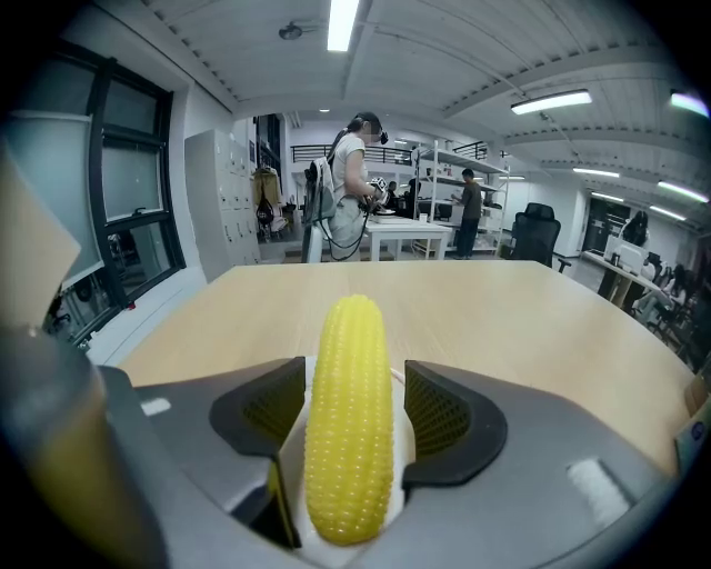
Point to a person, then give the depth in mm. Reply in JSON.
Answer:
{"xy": [350, 177], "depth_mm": 879}

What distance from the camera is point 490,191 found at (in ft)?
9.260

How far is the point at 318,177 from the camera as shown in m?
0.864

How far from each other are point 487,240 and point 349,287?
3.986 meters

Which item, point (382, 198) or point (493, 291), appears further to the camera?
point (382, 198)

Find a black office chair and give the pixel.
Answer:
(536, 232)

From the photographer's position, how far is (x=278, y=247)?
286.7 centimetres

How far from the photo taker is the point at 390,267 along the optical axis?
373 mm

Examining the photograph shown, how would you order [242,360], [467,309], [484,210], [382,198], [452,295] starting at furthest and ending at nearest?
[484,210]
[382,198]
[452,295]
[467,309]
[242,360]

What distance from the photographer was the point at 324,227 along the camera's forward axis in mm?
1015

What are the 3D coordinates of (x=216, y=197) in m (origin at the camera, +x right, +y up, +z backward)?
(-1.437, 0.829, -1.318)

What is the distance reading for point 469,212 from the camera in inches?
97.58

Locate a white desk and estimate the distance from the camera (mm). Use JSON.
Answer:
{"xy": [406, 232], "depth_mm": 990}

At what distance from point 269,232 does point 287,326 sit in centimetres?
330.6

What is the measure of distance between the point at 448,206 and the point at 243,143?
4.575m

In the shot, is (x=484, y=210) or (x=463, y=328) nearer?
(x=463, y=328)

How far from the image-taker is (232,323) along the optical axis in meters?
0.197

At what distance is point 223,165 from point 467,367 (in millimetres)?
2369

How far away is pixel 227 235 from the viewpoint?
1.537 m

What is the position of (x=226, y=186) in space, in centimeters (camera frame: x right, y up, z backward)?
(-145.1, 102.5, -144.7)

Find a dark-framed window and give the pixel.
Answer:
[133, 212]
